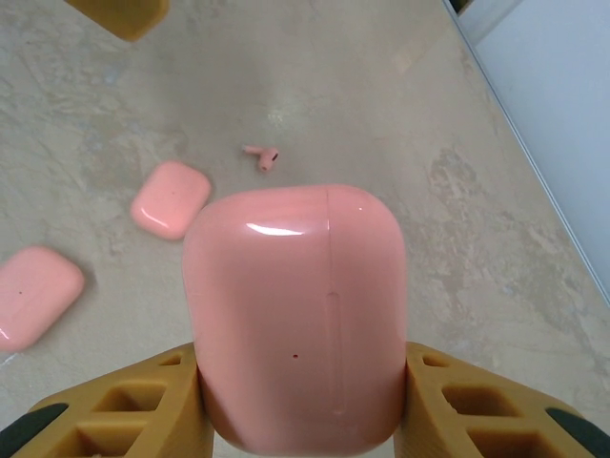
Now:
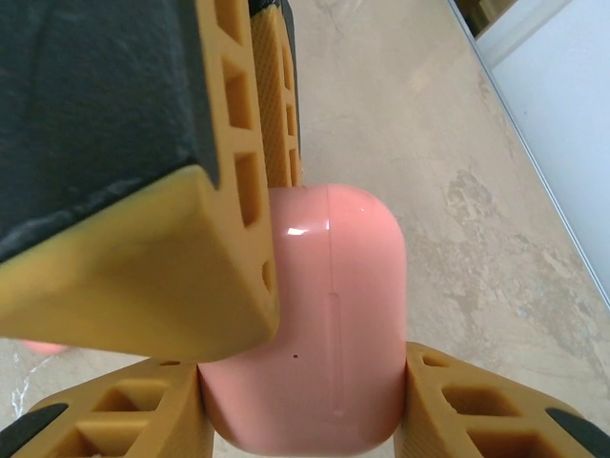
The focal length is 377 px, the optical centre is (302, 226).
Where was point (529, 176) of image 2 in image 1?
[514, 152]
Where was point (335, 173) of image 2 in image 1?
[313, 155]
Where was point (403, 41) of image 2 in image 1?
[382, 17]
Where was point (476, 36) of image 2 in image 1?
[459, 12]
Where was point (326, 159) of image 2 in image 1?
[303, 141]
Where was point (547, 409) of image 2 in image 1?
on the gripper
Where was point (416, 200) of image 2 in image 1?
[399, 180]
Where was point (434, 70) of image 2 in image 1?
[415, 46]
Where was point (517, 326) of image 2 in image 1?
[503, 304]
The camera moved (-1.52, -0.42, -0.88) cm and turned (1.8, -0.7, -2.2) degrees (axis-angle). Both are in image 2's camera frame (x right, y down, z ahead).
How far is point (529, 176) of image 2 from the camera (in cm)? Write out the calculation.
Match in image 1: (514, 152)
Lens distortion: small
With the camera's turn undone = (514, 152) rotated by (-1.8, 0.7, 2.2) degrees = (521, 172)
Parallax in x = 521 - 529 = -8 px, too small to triangulate
Depth ~ 51.8 cm
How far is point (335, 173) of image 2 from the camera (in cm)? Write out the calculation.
Match in image 1: (313, 155)
Lens distortion: small
With the camera's turn undone = (313, 155) rotated by (-1.8, 0.7, 2.2) degrees = (320, 168)
Parallax in x = 320 - 335 = -15 px
Pixels from centre = 320 - 302 = 18 px
Depth = (focal length * move right - pixels from centre * move ahead) / parallax = (377 * (-1.52) - 18 * (-0.88)) / (-15) = (-573.04 - (-15.84)) / (-15) = -557.2 / (-15) = 37.1 cm
